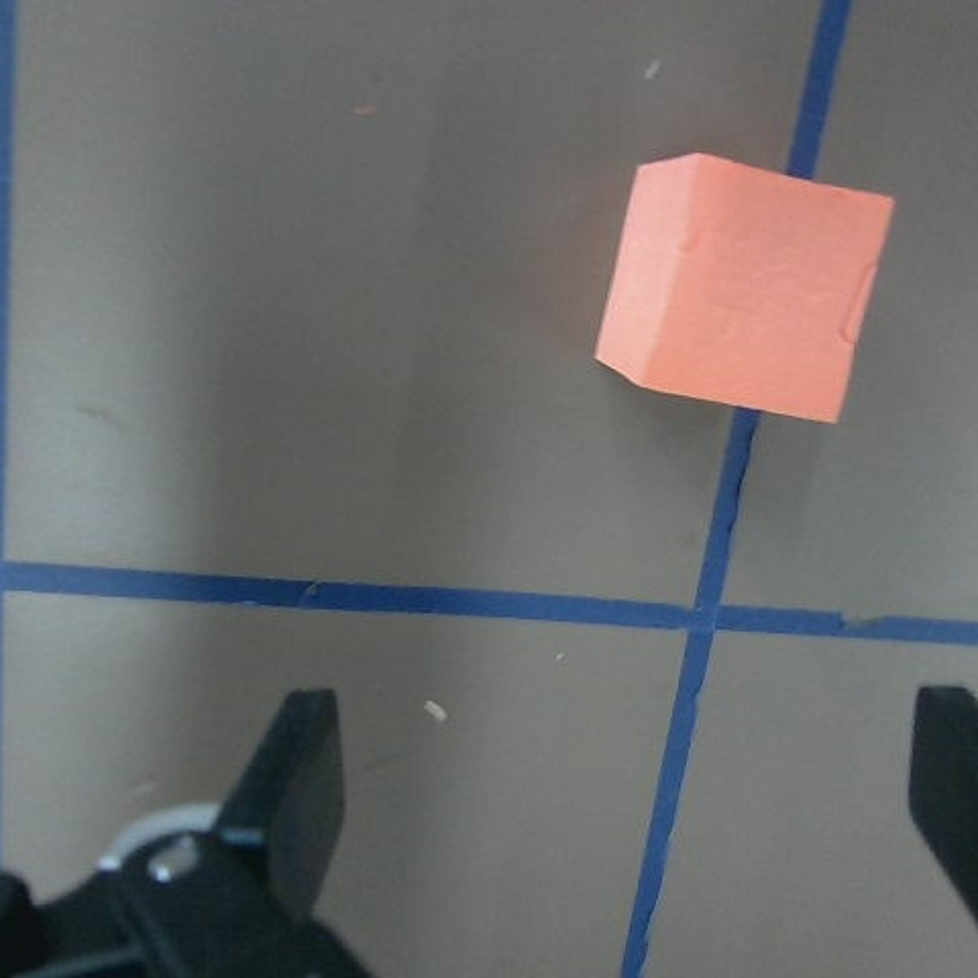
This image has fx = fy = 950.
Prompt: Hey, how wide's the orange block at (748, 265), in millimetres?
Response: 77 mm wide.

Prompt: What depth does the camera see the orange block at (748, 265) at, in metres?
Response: It's about 0.259 m away.

